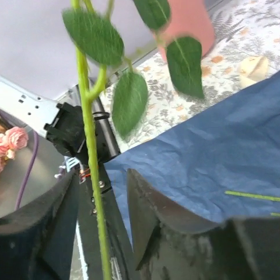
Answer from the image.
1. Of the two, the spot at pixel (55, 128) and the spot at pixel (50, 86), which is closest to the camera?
spot at pixel (55, 128)
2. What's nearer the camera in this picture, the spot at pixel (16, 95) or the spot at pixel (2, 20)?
spot at pixel (16, 95)
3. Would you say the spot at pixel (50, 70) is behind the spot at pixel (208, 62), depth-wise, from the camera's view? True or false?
true
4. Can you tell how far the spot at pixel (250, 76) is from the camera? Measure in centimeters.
48.1
